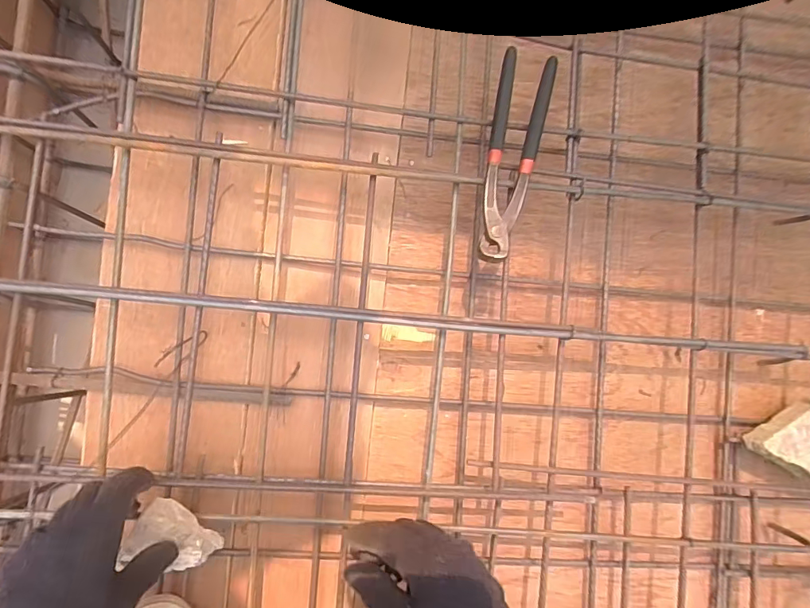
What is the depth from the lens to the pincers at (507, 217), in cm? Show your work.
Opposite edges: (550, 56), (504, 258)
Physical size across the line of sight ≈ 20.4 cm
Size in pixels = √((550 − 504)² + (258 − 56)²) = 207 px
Focal length ≈ 460 px
Distance = focal length × physical size / size in pixels = 460 × 20.4 / 207 = 45.3 cm
